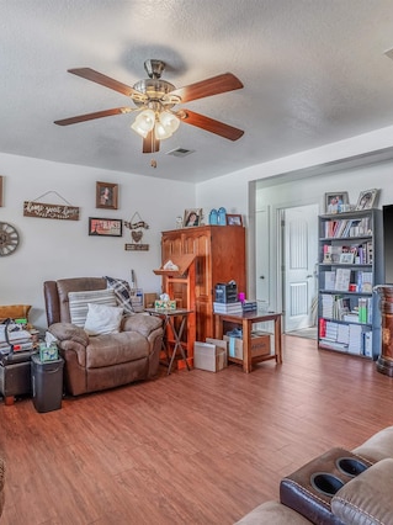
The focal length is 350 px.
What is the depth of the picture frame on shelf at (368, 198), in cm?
439.5
